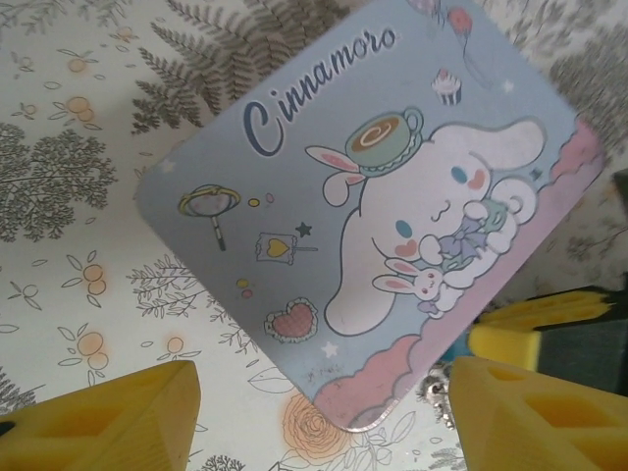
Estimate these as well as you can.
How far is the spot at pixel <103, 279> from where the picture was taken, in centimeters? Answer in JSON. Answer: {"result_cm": 20.5}
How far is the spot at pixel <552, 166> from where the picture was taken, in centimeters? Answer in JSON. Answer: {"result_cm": 16.7}
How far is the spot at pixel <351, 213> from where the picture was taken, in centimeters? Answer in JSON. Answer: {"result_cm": 15.1}
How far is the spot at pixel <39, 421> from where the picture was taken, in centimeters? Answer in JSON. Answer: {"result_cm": 6.5}
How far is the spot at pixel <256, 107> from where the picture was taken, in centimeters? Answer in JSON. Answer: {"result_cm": 15.2}
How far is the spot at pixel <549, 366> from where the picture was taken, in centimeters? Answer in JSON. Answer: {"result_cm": 17.1}
